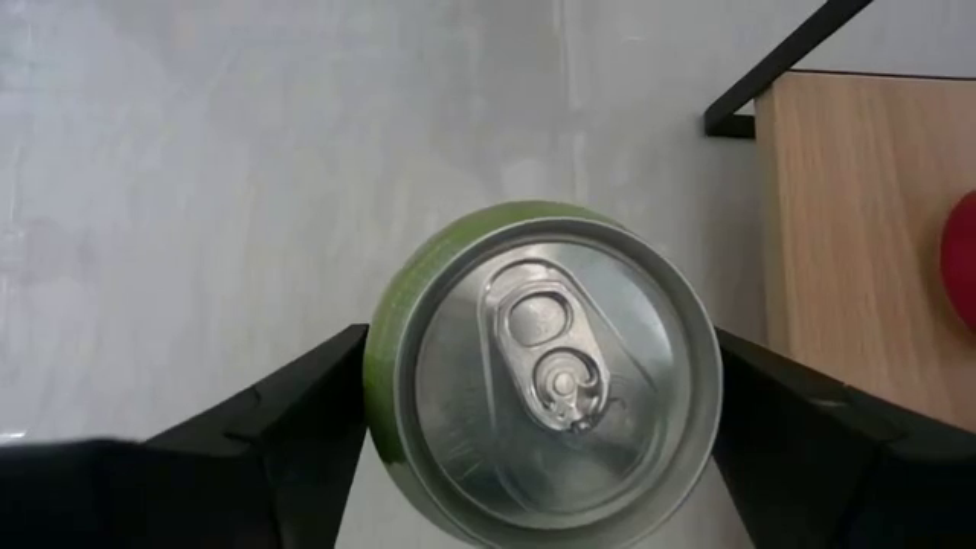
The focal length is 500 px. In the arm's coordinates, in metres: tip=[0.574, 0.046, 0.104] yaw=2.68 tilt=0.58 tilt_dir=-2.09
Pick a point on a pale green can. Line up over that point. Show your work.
Pale green can: pixel (542, 374)
Spot straight below the gripper: (535, 360)
Error right in the picture: about -0.002 m
Error up in the picture: about -0.004 m
Picture right, in the arm's axes = (cos(yaw), sin(yaw)) = (cos(2.68), sin(2.68)) = (-0.895, 0.445)
Picture up, in the arm's axes = (-sin(yaw), cos(yaw)) = (-0.445, -0.895)
Move = error right * picture right + error up * picture up = -0.002 * (-0.895, 0.445) + (-0.004) * (-0.445, -0.895) = (0.004, 0.003) m
Target = tip + move = (0.574, 0.046) + (0.004, 0.003) = (0.578, 0.049) m
Length of the move = sqrt(0.004^2 + 0.003^2) = 0.005 m
Lined up already (within 0.02 m)? 0.005 < 0.02, so yes
